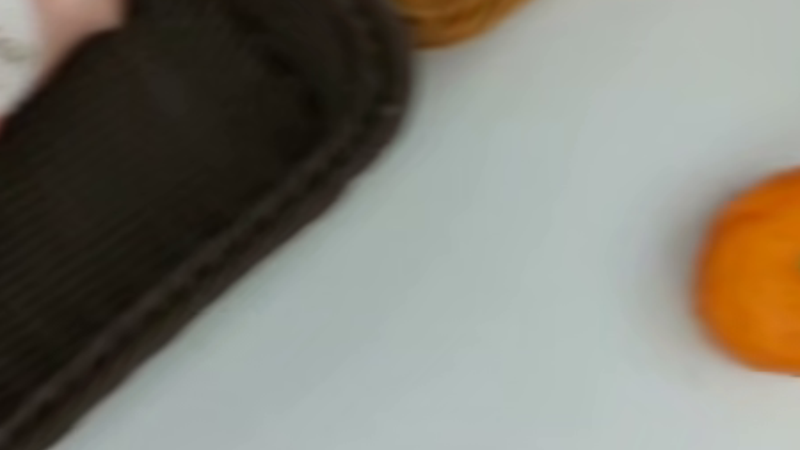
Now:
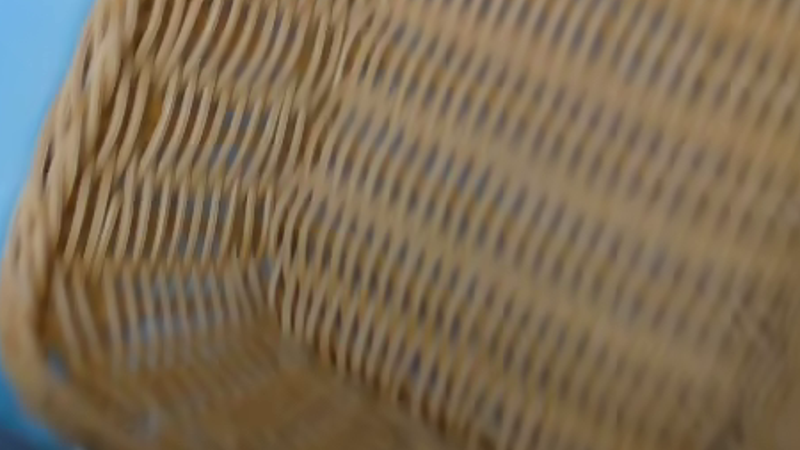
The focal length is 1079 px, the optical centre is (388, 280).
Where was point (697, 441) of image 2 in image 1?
out of view
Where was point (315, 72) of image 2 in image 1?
out of view
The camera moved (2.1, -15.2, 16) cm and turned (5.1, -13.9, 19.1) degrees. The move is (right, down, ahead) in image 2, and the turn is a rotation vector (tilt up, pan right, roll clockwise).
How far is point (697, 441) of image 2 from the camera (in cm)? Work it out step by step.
Same point in image 1: out of view, so can't triangulate
Depth ≈ 22.9 cm
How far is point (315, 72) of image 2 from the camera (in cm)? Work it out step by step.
Same point in image 1: out of view, so can't triangulate
Depth ≈ 25.6 cm
